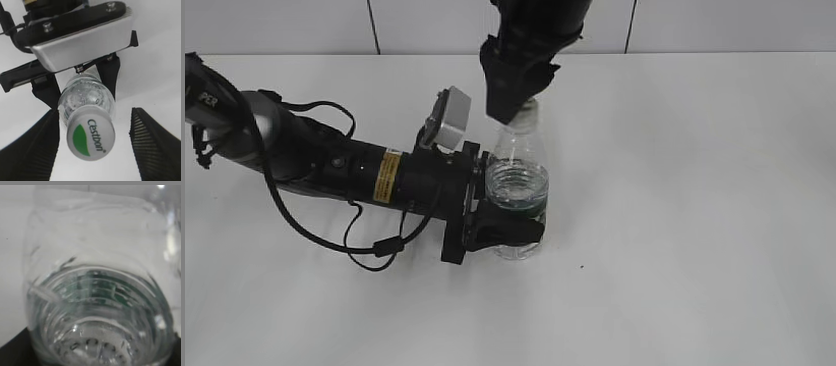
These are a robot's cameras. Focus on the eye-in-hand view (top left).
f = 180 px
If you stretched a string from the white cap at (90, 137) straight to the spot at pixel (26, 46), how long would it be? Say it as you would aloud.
seven centimetres
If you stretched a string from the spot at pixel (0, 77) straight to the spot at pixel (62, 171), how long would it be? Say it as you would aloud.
nineteen centimetres
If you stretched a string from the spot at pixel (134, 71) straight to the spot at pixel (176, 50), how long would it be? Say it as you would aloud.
seven centimetres
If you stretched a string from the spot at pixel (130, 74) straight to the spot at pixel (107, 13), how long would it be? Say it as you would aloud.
seventeen centimetres
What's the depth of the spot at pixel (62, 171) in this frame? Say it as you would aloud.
thirty-one centimetres
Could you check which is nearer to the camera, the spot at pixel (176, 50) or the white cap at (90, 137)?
the white cap at (90, 137)
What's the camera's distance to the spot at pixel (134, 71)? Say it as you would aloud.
twenty-eight centimetres
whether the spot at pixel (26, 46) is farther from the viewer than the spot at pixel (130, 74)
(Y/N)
N
